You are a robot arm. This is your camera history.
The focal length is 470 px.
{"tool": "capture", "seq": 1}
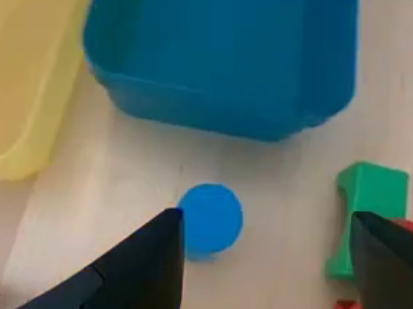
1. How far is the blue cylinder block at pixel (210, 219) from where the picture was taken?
Approx. 195 mm.
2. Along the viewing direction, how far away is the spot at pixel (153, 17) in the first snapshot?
Approx. 284 mm.
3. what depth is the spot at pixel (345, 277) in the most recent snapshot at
Approx. 241 mm.
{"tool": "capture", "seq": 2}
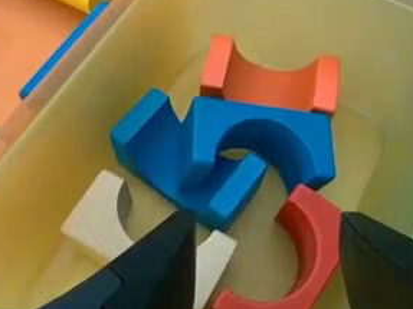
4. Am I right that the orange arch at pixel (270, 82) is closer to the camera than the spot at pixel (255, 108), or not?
No.
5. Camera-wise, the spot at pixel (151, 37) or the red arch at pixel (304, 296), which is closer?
The red arch at pixel (304, 296).
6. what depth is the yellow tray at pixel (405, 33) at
Approx. 189 mm.
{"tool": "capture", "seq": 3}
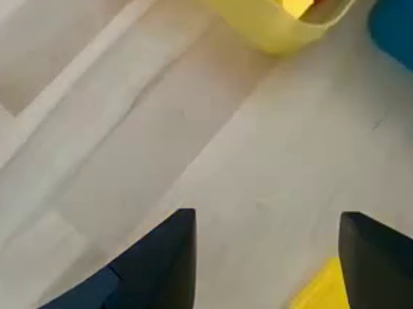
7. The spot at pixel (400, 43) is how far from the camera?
Approx. 286 mm.
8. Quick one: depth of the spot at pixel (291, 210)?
Approx. 282 mm.
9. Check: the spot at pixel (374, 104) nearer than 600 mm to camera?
Yes.
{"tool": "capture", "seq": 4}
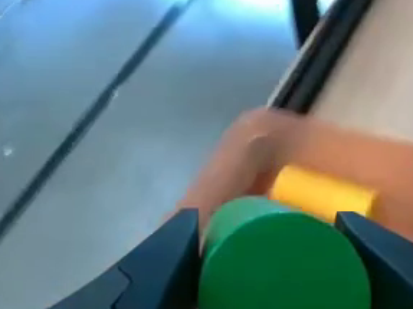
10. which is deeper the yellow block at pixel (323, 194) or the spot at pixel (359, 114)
The spot at pixel (359, 114).
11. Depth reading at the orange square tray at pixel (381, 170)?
Approx. 257 mm.
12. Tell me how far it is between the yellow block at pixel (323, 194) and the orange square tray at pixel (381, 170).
Approx. 37 mm.
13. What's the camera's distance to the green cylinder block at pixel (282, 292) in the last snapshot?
Approx. 77 mm.
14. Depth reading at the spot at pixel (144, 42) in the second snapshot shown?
Approx. 196 mm.
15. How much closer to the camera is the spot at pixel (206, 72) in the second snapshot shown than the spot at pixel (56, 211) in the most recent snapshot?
1362 mm.
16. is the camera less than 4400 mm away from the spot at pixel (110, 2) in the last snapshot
Yes.
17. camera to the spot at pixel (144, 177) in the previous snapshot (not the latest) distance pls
Approx. 275 mm.
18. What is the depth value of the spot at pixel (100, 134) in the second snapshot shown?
Approx. 198 mm.
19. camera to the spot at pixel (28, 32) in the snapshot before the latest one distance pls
Approx. 281 mm.
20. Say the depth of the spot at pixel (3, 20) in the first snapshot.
Approx. 272 mm.
